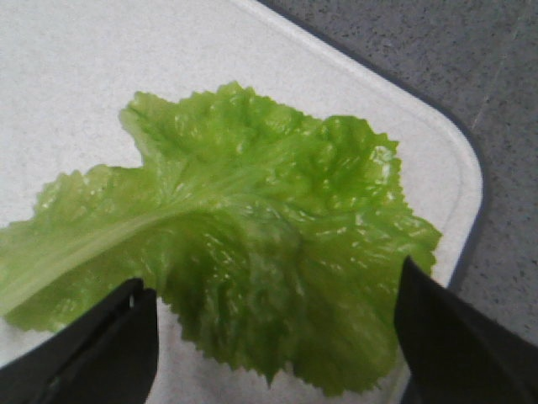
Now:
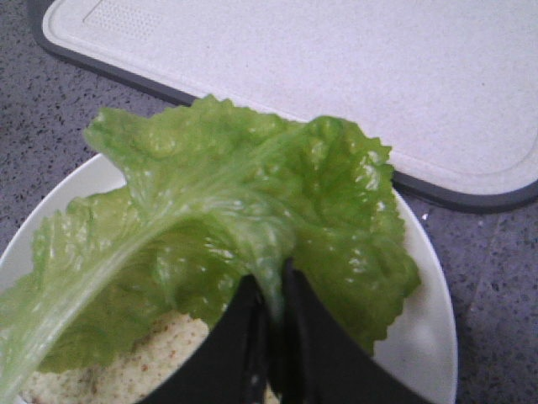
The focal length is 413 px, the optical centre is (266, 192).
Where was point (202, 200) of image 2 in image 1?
moved
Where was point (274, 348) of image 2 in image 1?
moved
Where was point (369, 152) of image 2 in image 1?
moved
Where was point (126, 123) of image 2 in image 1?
moved
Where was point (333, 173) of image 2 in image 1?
moved
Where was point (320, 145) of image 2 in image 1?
moved
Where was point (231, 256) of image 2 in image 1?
moved
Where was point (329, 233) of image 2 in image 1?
moved
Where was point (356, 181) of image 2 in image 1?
moved
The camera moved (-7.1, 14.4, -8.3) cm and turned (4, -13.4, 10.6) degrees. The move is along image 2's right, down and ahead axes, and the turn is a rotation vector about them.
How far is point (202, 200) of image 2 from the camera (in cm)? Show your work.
In image 1: it moved, so can't triangulate
Estimated depth ≈ 12.6 cm
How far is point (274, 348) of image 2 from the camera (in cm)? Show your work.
In image 1: it moved, so can't triangulate
Estimated depth ≈ 10.0 cm
